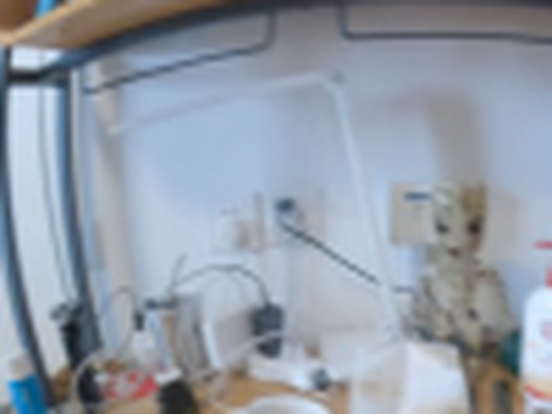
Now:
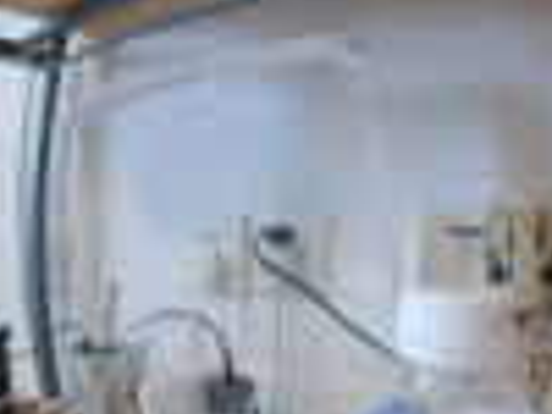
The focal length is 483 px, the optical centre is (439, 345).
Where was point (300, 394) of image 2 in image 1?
[307, 313]
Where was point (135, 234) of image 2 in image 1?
[165, 213]
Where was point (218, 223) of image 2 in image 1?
[234, 199]
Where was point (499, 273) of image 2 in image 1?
[442, 227]
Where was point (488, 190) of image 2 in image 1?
[431, 165]
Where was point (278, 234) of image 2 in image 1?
[284, 204]
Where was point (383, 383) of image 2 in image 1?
[365, 299]
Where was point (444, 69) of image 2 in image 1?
[393, 80]
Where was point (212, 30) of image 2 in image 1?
[211, 51]
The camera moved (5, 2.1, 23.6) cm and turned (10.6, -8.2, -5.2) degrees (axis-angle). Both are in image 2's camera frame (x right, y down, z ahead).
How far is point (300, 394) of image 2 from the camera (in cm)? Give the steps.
Same point in image 1: (307, 313)
Lens distortion: small
With the camera's turn undone = (307, 313) rotated by (-10.6, 8.2, 5.2) degrees = (378, 394)
Disparity in x = 378 − 300 = 78 px
Pixels from centre = 378 − 439 = -61 px
Depth = (focal length × move right − pixels from centre × move ahead) ÷ disparity = (483 × 5 − (-61) × 23.6) ÷ 78 = (2415 − (-1439.6)) ÷ 78 = 3854.6 ÷ 78 = 49.4 cm
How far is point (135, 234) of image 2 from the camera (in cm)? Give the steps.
Same point in image 1: (165, 213)
Lens distortion: too large to triangulate
Depth by eye ≈ 47.2 cm
